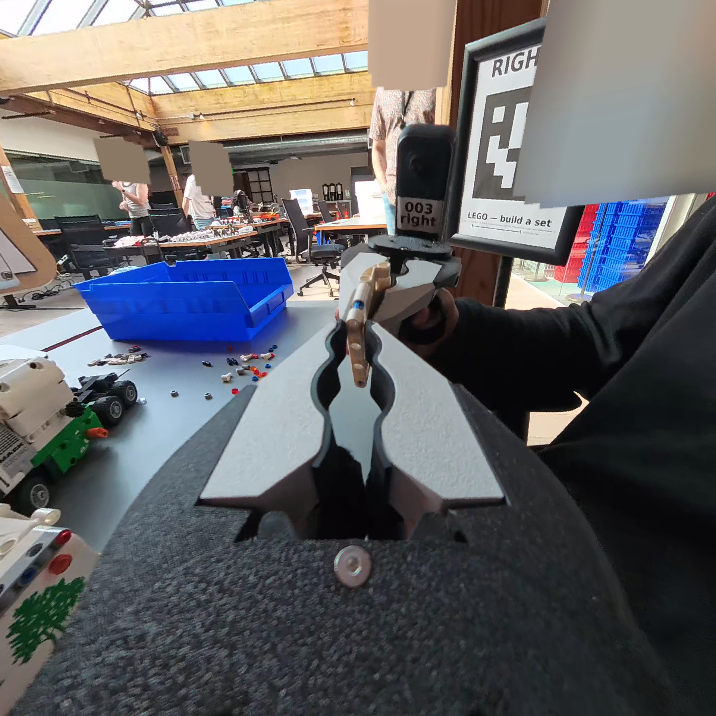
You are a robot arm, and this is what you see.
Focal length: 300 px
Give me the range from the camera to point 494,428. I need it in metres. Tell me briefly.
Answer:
Estimated at 0.081 m.
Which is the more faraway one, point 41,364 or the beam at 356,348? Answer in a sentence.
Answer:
Point 41,364 is deeper.
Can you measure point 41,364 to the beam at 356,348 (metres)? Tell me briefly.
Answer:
roughly 0.271 m
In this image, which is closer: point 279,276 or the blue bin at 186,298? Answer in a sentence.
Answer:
I'd say the blue bin at 186,298.
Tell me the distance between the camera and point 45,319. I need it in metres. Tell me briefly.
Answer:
Depth: 3.090 m.
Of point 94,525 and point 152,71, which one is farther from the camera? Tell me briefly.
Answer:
Farther: point 152,71
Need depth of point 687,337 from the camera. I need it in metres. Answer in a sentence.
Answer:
That's 0.213 m.
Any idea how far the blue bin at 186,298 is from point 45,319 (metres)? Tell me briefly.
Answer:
Straight line: 3.954 m.
